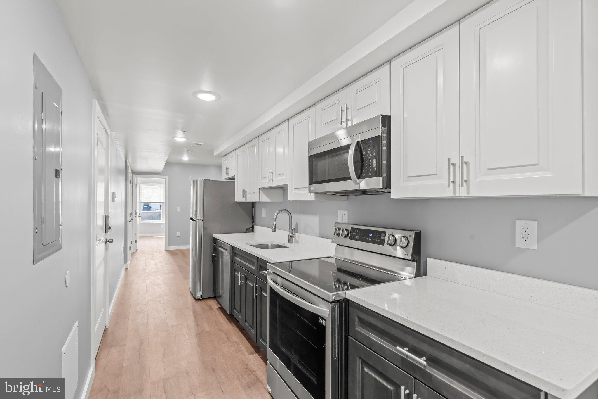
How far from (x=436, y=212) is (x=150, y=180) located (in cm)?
1077

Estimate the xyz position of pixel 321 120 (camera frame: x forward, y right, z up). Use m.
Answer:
(2.27, 0.18, 0.60)

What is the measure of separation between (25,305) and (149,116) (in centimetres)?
255

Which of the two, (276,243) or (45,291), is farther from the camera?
(276,243)

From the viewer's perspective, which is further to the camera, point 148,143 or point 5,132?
point 148,143

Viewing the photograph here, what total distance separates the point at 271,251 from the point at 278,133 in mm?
1200

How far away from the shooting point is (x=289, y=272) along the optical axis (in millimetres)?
1872

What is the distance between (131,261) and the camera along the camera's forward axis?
632cm

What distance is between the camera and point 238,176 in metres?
4.10

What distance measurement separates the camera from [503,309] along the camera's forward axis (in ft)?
3.93

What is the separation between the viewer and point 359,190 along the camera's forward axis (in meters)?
1.87

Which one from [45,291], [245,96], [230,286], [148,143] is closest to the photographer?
[45,291]

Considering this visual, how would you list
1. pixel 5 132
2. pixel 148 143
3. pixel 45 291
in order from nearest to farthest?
pixel 5 132
pixel 45 291
pixel 148 143

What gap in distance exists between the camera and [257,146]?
3.52m

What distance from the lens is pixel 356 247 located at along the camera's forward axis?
213 cm

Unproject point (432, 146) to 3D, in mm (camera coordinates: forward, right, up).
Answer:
(1416, 638, 253)

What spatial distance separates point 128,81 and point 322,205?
187cm

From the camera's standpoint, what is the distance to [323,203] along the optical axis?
2744mm

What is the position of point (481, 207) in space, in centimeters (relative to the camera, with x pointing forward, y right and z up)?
(149, 92, -4)

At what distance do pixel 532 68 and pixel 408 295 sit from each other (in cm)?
102

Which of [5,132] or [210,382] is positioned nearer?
[5,132]

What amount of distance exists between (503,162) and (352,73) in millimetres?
1070

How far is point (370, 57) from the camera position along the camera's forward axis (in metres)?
1.67
